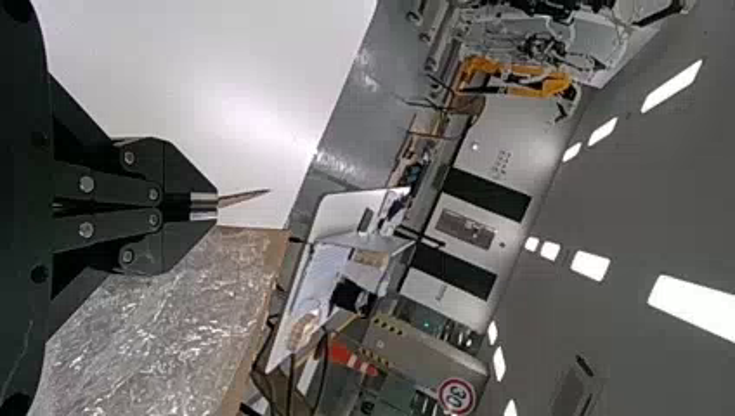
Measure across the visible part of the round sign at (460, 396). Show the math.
Actual size ≈ 42.0 cm
Endpoints: (439, 396), (474, 396)
Size in pixels = 474 − 439 = 35 px
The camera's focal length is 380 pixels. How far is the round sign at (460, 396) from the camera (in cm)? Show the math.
Distance = focal length × actual size / size in pixels = 380 × 42.0 / 35 = 456.0 cm
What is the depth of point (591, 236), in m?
5.32
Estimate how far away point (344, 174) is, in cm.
335.2
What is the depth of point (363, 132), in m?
3.41
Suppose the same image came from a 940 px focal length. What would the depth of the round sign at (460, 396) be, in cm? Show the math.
Distance = focal length × actual size / size in pixels = 940 × 42.0 / 35 = 1128.0 cm
